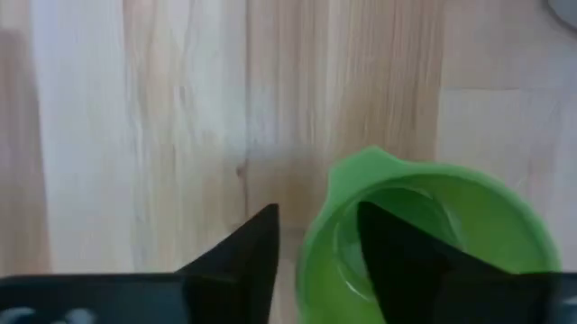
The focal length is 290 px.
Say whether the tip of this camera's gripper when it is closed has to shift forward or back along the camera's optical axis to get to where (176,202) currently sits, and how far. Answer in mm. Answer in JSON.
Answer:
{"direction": "forward", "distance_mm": 20}

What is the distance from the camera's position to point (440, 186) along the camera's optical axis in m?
0.11

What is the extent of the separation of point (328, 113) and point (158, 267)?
10.4 cm

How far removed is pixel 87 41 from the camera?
125mm

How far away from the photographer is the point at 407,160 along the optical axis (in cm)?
11.5

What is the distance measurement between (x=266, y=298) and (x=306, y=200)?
0.164 feet

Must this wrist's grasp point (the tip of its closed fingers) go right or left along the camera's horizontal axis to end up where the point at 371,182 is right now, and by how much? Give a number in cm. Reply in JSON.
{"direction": "right", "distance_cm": 2.0}

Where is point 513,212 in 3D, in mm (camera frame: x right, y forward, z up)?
(82, 106, -18)

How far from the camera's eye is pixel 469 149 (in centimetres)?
11.2

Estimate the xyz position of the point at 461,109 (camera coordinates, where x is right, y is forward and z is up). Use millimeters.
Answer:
(65, 111, 21)

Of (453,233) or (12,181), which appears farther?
(12,181)

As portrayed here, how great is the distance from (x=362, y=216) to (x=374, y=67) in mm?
57

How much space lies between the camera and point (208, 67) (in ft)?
0.40

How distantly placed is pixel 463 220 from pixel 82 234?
0.547 feet

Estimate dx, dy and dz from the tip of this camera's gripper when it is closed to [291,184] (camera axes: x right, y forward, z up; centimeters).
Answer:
(-1.0, 1.2, 1.1)

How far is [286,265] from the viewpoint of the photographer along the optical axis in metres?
0.13

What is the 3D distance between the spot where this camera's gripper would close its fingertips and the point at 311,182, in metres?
0.02

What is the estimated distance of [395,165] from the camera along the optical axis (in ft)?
0.37

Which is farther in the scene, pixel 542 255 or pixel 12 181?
pixel 12 181

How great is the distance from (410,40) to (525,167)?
0.07 metres

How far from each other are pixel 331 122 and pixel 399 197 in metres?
0.04

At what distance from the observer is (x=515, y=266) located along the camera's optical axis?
10.4cm

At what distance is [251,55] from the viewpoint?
4.65 inches

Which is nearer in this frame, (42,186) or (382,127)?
(382,127)

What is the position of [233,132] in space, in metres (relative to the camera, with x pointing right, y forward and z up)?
(-0.024, 0.122, 0.014)
